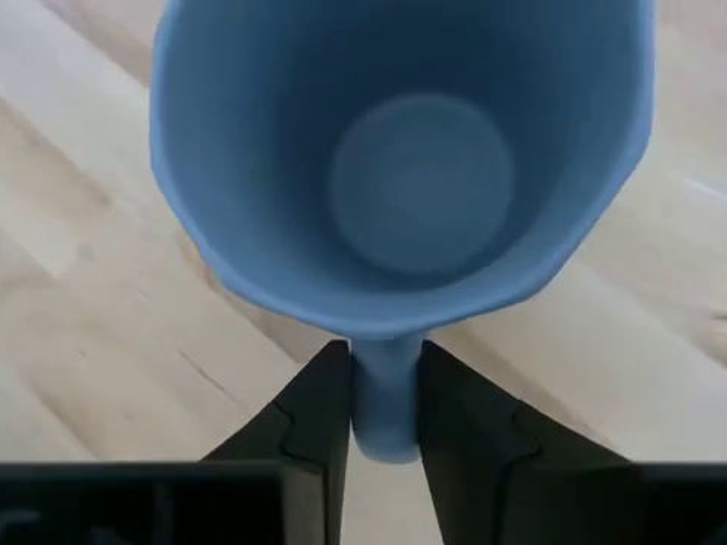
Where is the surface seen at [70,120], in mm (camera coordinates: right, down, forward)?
(-130, -67, 209)

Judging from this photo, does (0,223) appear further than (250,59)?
Yes

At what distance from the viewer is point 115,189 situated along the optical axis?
20.4 cm

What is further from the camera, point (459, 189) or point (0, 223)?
point (0, 223)

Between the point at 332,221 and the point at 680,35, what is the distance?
13.0 centimetres

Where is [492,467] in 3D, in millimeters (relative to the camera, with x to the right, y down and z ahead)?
(18, 26, 67)

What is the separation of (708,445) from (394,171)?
5.15 inches

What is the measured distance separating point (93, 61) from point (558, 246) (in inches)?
8.58

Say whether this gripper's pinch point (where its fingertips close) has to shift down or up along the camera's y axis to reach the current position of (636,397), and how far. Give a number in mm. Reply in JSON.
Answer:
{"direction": "down", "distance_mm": 21}

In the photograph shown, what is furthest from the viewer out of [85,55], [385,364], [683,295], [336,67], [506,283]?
[85,55]

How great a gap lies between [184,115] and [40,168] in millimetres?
163

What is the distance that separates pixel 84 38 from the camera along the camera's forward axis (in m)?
0.21

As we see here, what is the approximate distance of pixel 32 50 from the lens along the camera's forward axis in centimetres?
21.5

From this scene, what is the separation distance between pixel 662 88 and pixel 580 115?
93 millimetres

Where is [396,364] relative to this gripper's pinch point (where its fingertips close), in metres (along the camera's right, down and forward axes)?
(0.001, -0.001, -0.013)

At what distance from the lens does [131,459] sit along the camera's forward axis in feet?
0.65

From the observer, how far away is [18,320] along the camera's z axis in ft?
0.69

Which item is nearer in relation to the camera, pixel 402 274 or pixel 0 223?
pixel 402 274

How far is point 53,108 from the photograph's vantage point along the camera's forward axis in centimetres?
21.1

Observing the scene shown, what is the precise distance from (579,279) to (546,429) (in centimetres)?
11.1

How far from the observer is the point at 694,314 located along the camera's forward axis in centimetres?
15.9

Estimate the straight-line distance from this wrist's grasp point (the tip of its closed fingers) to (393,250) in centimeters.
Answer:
4.1

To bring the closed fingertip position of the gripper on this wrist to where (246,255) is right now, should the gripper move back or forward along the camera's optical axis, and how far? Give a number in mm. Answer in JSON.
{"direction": "back", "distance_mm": 21}

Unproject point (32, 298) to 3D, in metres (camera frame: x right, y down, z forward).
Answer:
(-0.148, 0.012, 0.211)

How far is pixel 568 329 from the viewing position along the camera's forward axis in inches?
6.54

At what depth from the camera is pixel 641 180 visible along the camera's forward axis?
16.4cm

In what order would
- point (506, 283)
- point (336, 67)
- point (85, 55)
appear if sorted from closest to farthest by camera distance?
point (506, 283) < point (336, 67) < point (85, 55)
